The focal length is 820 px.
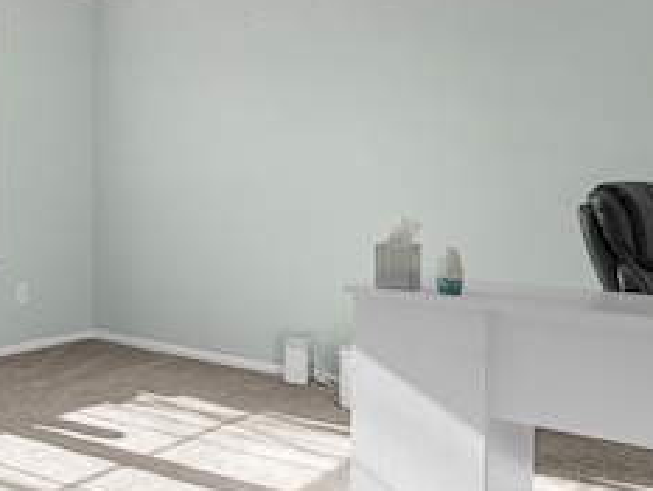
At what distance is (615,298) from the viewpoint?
8.78 ft

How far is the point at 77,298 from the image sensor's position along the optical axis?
220 inches

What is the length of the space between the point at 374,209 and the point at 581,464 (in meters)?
1.64

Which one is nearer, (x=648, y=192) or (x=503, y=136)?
(x=648, y=192)

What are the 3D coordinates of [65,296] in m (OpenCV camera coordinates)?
(-1.82, 0.35, 5.48)

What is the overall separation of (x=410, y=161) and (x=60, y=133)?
7.89ft

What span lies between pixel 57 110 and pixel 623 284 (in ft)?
12.6

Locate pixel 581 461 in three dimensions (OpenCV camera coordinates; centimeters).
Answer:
(102, 90, 380)

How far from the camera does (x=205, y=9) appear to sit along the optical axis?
5.13 m

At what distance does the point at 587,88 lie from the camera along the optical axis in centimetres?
413

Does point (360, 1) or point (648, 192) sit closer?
point (648, 192)

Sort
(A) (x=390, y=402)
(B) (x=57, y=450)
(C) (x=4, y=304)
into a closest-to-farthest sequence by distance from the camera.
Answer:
1. (A) (x=390, y=402)
2. (B) (x=57, y=450)
3. (C) (x=4, y=304)

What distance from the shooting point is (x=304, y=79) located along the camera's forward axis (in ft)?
15.9

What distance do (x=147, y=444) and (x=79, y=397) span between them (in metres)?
0.85

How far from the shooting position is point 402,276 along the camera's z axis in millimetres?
2802

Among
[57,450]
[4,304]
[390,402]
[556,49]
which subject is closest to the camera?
[390,402]

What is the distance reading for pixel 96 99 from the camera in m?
5.62

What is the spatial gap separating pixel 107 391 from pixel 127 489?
142cm

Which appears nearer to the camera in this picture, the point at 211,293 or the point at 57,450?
the point at 57,450

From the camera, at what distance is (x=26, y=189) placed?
512 centimetres

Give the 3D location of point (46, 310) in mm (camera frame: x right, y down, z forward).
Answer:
(-1915, 441, 5334)

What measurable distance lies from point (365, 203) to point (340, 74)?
75cm

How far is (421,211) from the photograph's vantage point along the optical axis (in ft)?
14.8
